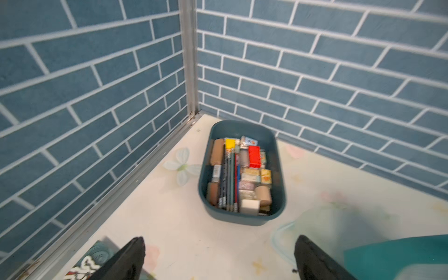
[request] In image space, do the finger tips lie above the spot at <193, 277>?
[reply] yes
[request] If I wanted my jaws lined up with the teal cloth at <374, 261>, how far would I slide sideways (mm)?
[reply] 226 right
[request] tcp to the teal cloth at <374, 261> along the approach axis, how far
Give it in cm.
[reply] 7.1
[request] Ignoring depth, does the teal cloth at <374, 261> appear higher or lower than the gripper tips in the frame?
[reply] lower
